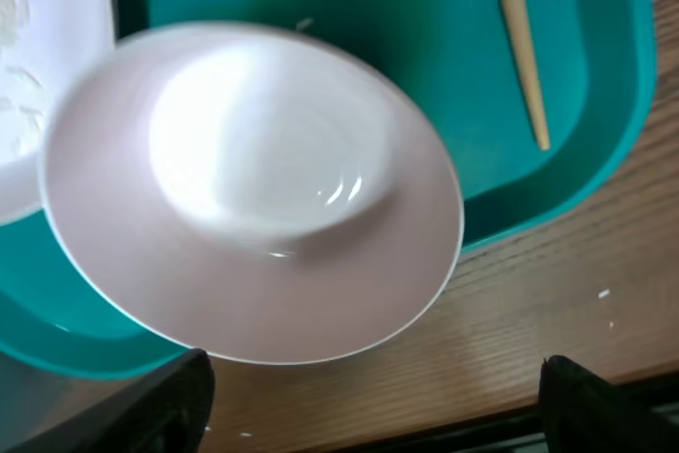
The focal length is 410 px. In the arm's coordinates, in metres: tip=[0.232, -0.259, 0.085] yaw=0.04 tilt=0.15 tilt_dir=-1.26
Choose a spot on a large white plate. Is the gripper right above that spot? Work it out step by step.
Large white plate: pixel (43, 39)
Going straight down, the gripper lands at: (369, 217)
Gap right in the picture ≈ -0.101 m
Gap up in the picture ≈ 0.058 m
Picture right, in the arm's axes = (cos(yaw), sin(yaw)) = (cos(0.04), sin(0.04)) = (0.999, 0.040)
Picture up, in the arm's axes = (-sin(yaw), cos(yaw)) = (-0.040, 0.999)
Move = gap right × picture right + gap up × picture up = -0.101 × (0.999, 0.040) + 0.058 × (-0.040, 0.999) = (-0.103, 0.054) m
Target = tip + move = (0.232, -0.259) + (-0.103, 0.054) = (0.129, -0.205) m
Length of the move = √((-0.103)² + 0.054²) = 0.116 m
Lined up (within 0.02 m)? 0.116 ≥ 0.02, so no
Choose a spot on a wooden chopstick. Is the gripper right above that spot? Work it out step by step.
Wooden chopstick: pixel (535, 98)
Going straight down, the gripper lands at: (369, 217)
Gap right in the picture ≈ 0.059 m
Gap up in the picture ≈ 0.038 m
Picture right, in the arm's axes = (cos(yaw), sin(yaw)) = (cos(0.04), sin(0.04)) = (0.999, 0.040)
Picture up, in the arm's axes = (-sin(yaw), cos(yaw)) = (-0.040, 0.999)
Move = gap right × picture right + gap up × picture up = 0.059 × (0.999, 0.040) + 0.038 × (-0.040, 0.999) = (0.057, 0.040) m
Target = tip + move = (0.232, -0.259) + (0.057, 0.040) = (0.289, -0.219) m
Length of the move = √(0.057² + 0.040²) = 0.070 m
Lined up (within 0.02 m)? 0.070 ≥ 0.02, so no
